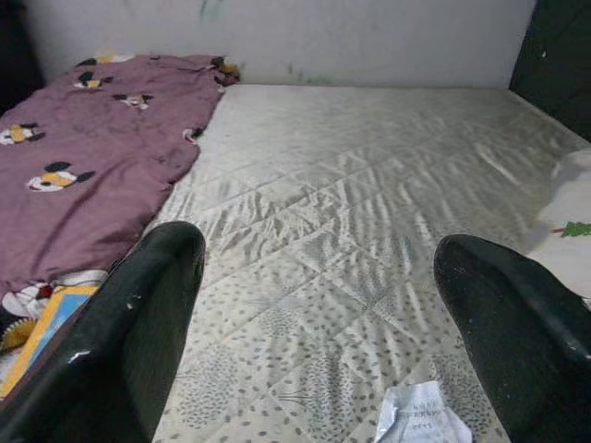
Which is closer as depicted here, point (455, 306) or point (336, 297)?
point (455, 306)

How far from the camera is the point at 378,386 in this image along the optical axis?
18.05 inches

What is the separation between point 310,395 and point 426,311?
0.216 m

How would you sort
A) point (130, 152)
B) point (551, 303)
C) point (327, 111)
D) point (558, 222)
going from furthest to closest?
point (327, 111)
point (130, 152)
point (558, 222)
point (551, 303)

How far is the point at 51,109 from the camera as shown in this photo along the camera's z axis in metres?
1.112

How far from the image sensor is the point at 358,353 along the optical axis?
49.4cm

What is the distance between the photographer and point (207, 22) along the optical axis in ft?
4.418

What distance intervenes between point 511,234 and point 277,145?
0.590 m

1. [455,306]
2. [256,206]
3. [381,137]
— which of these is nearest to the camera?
[455,306]

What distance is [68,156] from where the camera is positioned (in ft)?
2.957

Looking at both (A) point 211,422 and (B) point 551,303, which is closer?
(B) point 551,303

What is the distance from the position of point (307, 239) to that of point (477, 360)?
1.983ft

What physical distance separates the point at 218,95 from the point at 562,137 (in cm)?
107.3

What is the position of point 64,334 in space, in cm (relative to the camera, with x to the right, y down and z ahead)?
(-3.7, 1.8, 6.0)

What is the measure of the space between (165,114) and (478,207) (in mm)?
878

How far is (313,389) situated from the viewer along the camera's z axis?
453 mm

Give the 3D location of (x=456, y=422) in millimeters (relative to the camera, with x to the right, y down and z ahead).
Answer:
(174, 219, 410)

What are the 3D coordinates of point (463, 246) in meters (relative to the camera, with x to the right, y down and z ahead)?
(0.039, 0.006, 0.089)

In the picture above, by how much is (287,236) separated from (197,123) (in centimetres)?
56.0

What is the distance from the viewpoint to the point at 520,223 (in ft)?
2.434

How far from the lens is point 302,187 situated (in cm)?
83.0

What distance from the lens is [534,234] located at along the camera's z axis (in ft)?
1.907

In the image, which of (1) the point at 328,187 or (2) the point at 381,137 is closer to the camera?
(1) the point at 328,187
